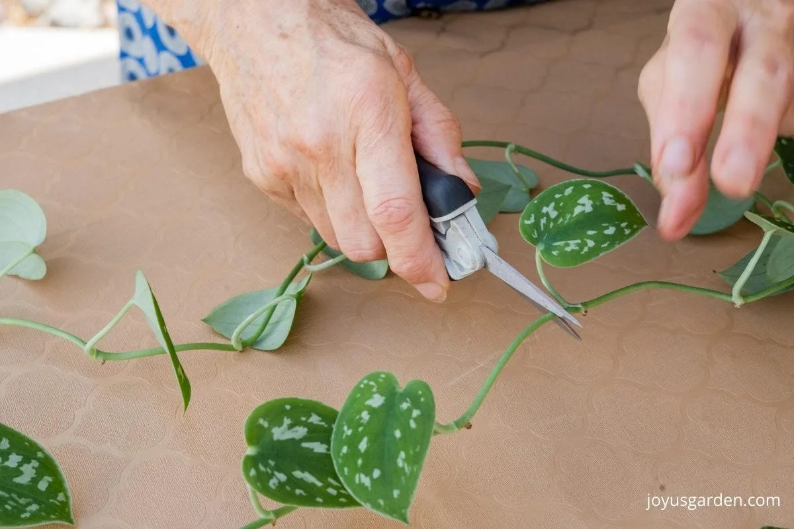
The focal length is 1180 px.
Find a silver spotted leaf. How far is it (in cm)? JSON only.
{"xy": [159, 330], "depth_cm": 46.8}
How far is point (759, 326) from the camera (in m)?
0.55
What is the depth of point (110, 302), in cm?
56.5
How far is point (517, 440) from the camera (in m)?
0.51
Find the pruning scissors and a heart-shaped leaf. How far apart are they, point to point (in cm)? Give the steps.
Pruning scissors: pixel (474, 239), depth ~ 49.2 cm
Heart-shaped leaf: pixel (384, 442), depth ~ 42.9 cm
Difference in the image plane ~ 8.4 cm
Depth difference = 49.2 - 42.9 = 6.3 cm
Total distance = sqrt(difference in the image plane**2 + depth difference**2) = sqrt(8.4**2 + 6.3**2) = 10.5 cm
